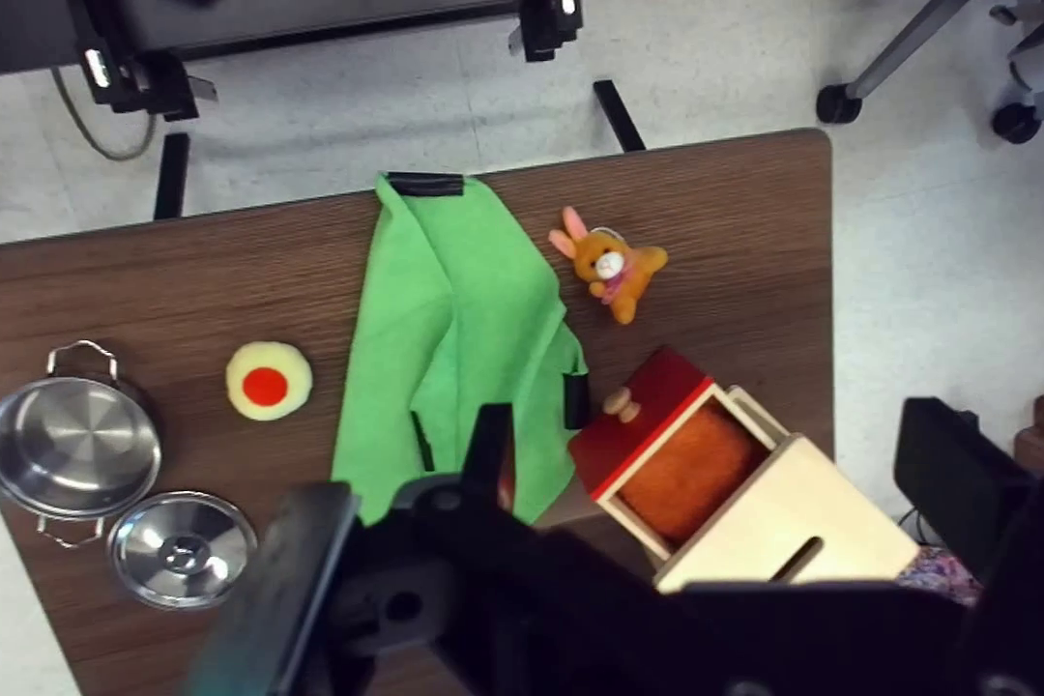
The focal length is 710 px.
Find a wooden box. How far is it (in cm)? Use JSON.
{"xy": [720, 486], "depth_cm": 50.5}
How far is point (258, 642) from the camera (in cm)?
8.1
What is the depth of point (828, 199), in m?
0.544
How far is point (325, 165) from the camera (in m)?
1.077
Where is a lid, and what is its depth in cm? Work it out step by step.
Pixel: (184, 542)
Edge pixels: (146, 602), (209, 495)
Size in the image = sqrt((209 - 146)^2 + (602 - 495)^2) = 124 px
Actual size ≈ 9.3 cm
Depth = focal length * actual size / size in the image = 710 * 9.3 / 124 = 53.3 cm
